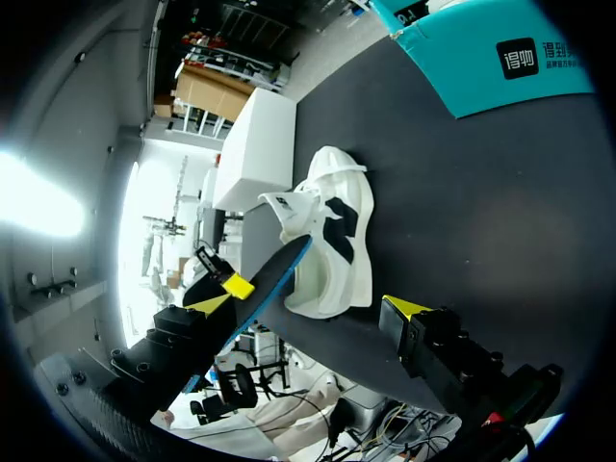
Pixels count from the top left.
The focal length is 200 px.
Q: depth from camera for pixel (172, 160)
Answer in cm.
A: about 381.1 cm
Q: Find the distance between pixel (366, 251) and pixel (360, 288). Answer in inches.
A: about 2.2 in
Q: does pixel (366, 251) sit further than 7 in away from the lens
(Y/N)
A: Y
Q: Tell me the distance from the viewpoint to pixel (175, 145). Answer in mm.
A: about 3831 mm
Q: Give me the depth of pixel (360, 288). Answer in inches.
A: about 11.0 in
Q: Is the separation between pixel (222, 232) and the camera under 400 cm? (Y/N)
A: Y
